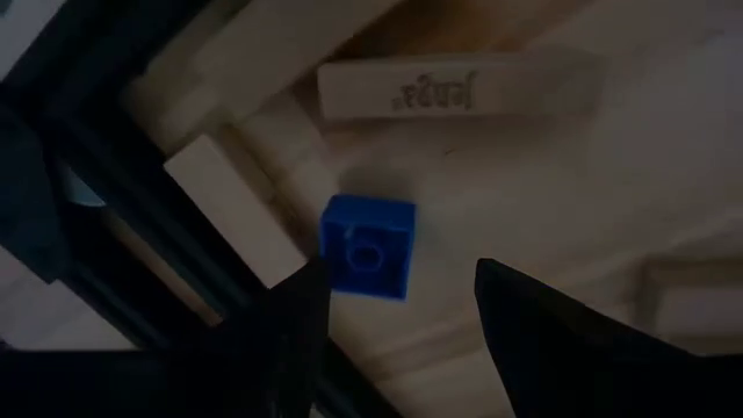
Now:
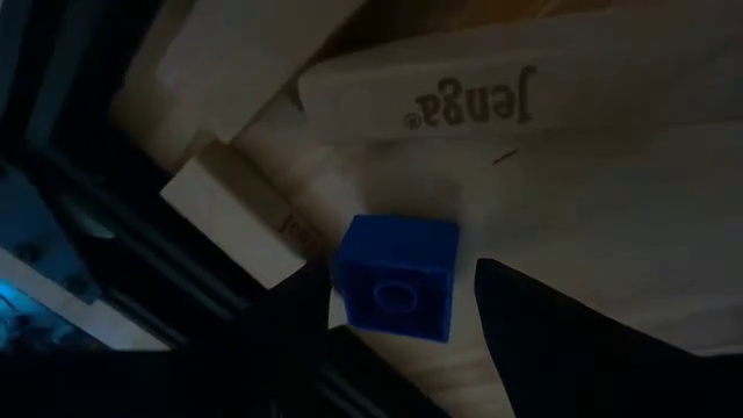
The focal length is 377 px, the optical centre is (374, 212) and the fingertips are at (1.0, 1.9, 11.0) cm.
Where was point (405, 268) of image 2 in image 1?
[379, 227]
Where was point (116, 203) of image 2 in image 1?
[118, 172]
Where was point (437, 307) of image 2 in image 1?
[397, 265]
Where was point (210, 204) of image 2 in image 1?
[210, 176]
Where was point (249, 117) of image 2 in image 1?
[260, 102]
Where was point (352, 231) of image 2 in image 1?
[331, 205]
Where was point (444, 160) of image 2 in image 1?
[407, 150]
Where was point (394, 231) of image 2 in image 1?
[366, 205]
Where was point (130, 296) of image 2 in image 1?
[97, 274]
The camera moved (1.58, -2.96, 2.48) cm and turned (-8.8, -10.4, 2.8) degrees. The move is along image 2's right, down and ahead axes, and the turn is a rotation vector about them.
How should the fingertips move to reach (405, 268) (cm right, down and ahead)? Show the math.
In image 1: (379, 227)
Lens distortion: small
With the camera's turn undone = (379, 227) rotated by (8.8, 10.4, -2.8) degrees = (448, 167)
Shift in y = 167 - 268 = -101 px
Pixels from centre = 167 - 212 = -45 px
Depth = (focal length * move down - pixels from centre * move ahead) / shift = (377 * (-2.96) - (-45) * 2.48) / (-101) = (-1115.92 - (-111.6)) / (-101) = -1004.32 / (-101) = 9.9 cm
Right of the camera = (x - centre x) * depth / focal length = (405 - 374) * 9.9 / 377 = 0.8 cm
Down from the camera = (y - centre y) * depth / focal length = (268 - 212) * 9.9 / 377 = 1.5 cm
From the fingertips = (right, down, depth) - fingertips = (0.8, 1.5, 9.9) - (1.0, 1.9, 11.0) = (-0.2, -0.4, -1.1) cm
Is that point where the fingertips would close? yes
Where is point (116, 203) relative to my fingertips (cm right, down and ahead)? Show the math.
In image 1: (118, 172)
Lens distortion: small
With the camera's turn undone = (118, 172) rotated by (8.8, 10.4, -2.8) degrees = (200, 129)
Shift in x = 200 - 116 = 84 px
Pixels from centre = 200 - 374 = -174 px
Depth = (focal length * move right - pixels from centre * move ahead) / shift = (377 * 1.58 - (-174) * 2.48) / 84 = (595.66 - (-431.52)) / 84 = 1027.18 / 84 = 12.2 cm
Right of the camera = (x - centre x) * depth / focal length = (116 - 374) * 12.2 / 377 = -8.3 cm
Down from the camera = (y - centre y) * depth / focal length = (203 - 212) * 12.2 / 377 = -0.3 cm
From the fingertips = (right, down, depth) - fingertips = (-8.3, -0.3, 12.2) - (1.0, 1.9, 11.0) = (-9.3, -2.2, 1.2) cm
Is that point where the fingertips would close? no
